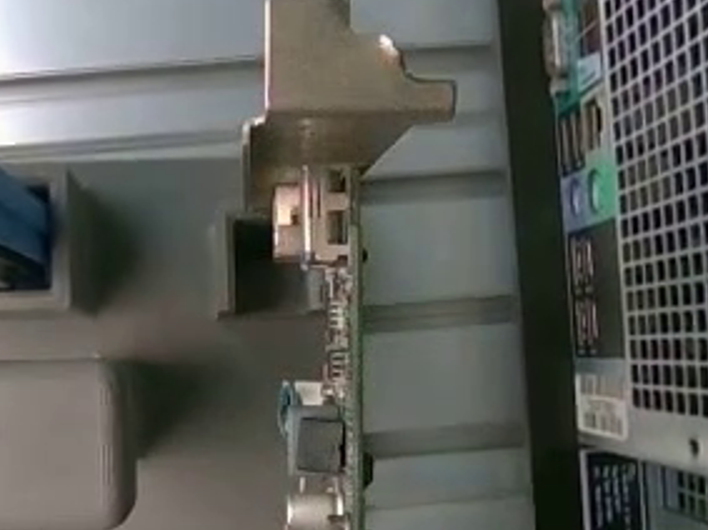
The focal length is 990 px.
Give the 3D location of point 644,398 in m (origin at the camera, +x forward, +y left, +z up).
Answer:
(0.253, -0.072, -0.034)

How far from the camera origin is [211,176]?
1.005ft

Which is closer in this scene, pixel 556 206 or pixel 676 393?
pixel 676 393

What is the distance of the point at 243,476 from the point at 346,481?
15.6cm

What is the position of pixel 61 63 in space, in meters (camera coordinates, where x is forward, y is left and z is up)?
(0.309, 0.092, 0.063)

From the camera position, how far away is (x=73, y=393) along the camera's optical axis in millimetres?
158

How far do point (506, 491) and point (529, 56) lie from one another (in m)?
0.132

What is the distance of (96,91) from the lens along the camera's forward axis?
0.309 metres

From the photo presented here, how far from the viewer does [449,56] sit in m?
0.322

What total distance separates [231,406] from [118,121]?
0.315 ft

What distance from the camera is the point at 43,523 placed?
15.7 cm

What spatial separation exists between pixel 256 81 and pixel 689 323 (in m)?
0.153

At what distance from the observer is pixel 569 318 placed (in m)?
0.301

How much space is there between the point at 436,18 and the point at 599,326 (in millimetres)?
111

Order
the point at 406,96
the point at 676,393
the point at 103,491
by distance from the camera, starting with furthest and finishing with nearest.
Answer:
the point at 676,393 > the point at 103,491 > the point at 406,96

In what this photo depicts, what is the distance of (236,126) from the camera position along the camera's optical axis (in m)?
0.313

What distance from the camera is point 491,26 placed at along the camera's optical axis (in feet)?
1.059

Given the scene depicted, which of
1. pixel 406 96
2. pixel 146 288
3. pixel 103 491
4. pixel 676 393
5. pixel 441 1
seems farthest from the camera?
pixel 441 1

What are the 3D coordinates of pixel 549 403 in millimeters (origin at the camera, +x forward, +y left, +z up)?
(299, -58, -42)

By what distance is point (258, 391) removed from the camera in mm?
302

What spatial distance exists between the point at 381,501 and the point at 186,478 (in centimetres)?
6.2

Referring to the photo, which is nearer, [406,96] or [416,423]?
[406,96]

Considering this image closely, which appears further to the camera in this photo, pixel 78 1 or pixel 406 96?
pixel 78 1
